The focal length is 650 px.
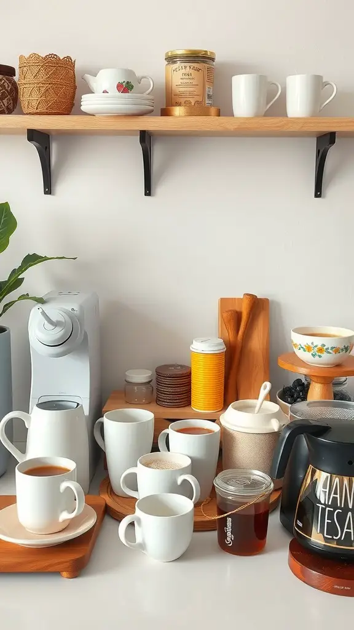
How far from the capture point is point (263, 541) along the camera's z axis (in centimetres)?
109

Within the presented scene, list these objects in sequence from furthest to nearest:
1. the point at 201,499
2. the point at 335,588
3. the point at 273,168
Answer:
the point at 273,168 → the point at 201,499 → the point at 335,588

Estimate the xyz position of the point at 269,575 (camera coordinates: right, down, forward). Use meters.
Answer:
(0.15, 0.41, 1.02)

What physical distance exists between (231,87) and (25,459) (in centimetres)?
90

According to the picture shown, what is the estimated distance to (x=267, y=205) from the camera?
1487 millimetres

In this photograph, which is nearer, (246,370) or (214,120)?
(214,120)

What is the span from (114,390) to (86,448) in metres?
0.32

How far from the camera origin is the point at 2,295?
1360 millimetres

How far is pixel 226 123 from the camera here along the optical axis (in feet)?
4.19

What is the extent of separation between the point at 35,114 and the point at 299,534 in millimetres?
938

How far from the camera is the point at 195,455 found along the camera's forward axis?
118 cm

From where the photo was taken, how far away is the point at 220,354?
140cm

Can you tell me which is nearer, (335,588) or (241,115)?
(335,588)

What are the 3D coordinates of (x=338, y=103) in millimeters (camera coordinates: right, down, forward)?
(360, -471, 1441)

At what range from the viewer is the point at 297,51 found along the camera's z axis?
143 cm

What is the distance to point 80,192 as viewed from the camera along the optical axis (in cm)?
149

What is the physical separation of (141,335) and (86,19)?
717 millimetres

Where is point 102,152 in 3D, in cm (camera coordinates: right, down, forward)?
(-17, -37, 147)

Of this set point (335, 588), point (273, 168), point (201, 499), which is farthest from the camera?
point (273, 168)

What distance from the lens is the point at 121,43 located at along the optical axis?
1428mm

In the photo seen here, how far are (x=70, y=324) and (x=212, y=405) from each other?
0.36 meters

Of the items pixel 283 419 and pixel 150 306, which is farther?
pixel 150 306

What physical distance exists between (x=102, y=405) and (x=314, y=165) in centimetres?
74
